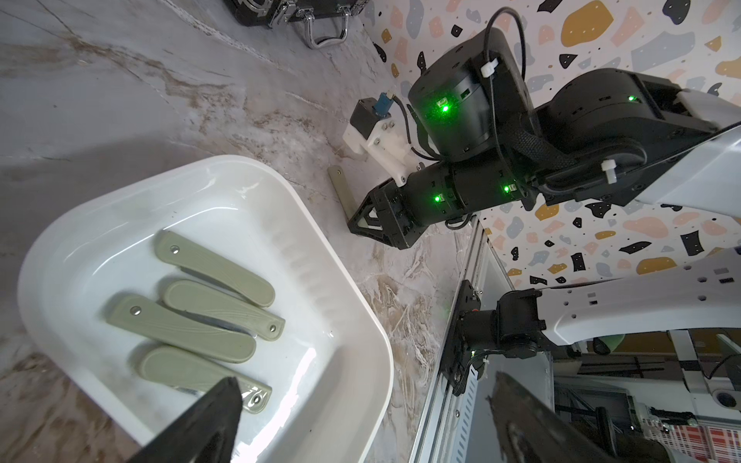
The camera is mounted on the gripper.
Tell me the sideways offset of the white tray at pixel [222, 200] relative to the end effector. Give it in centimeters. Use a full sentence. The side-to-side move that centers the gripper on the white tray at pixel [222, 200] is 12.8 cm left.
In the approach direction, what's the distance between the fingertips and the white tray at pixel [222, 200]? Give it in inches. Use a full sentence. Depth-wise, along the approach, the white tray at pixel [222, 200] lies in front of the fingers by 6.3 in.
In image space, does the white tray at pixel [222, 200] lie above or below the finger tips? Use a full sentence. The white tray at pixel [222, 200] appears above the finger tips in the photo.
